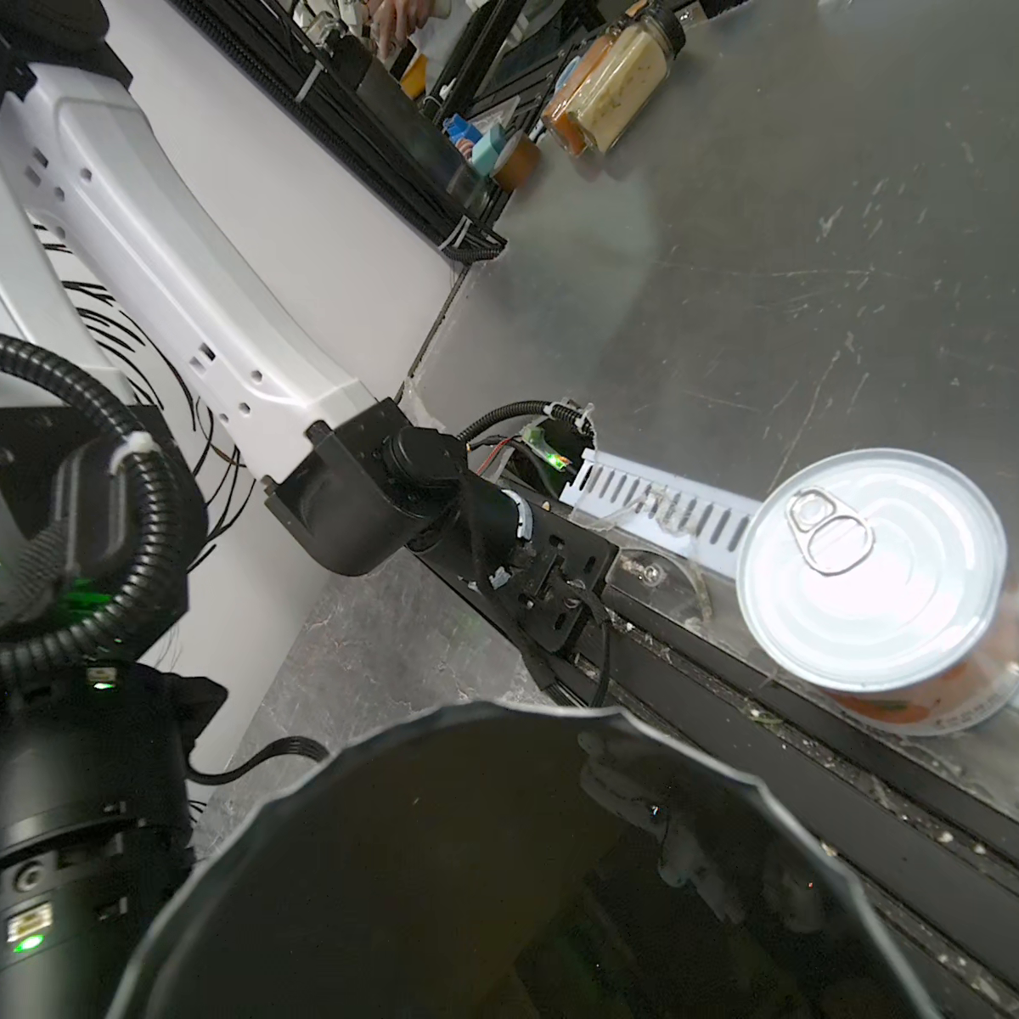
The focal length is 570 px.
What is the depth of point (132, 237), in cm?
26.2
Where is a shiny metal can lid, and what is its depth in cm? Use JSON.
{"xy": [876, 554], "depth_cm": 17.9}
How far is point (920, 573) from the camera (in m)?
0.169
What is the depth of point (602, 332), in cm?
42.8
